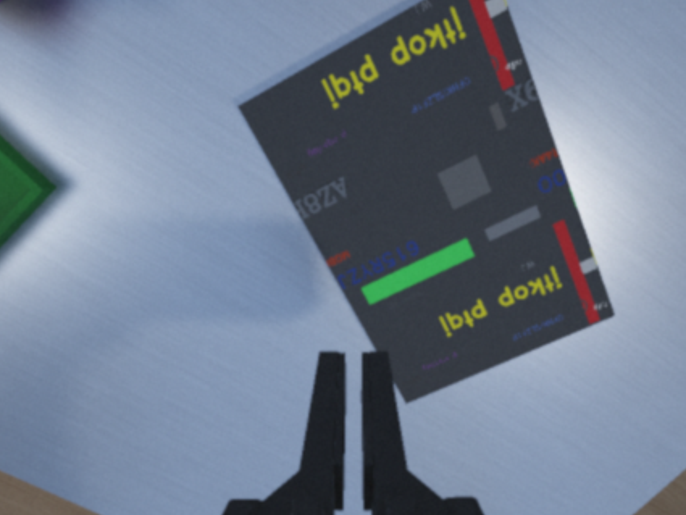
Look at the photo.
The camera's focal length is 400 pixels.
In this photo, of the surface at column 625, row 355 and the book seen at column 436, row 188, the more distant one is the surface at column 625, row 355.
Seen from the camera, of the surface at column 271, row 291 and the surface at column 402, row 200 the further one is the surface at column 271, row 291.
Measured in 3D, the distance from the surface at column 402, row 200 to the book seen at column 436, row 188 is 0.02 metres.
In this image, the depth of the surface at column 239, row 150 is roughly 0.21 metres.
